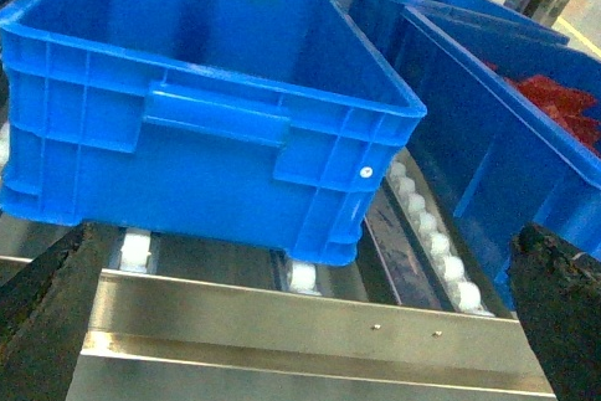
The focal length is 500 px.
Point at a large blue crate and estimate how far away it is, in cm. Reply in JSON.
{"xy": [198, 96], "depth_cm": 34.2}
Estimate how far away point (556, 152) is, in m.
0.422
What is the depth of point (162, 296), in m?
0.366
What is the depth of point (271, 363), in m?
0.415
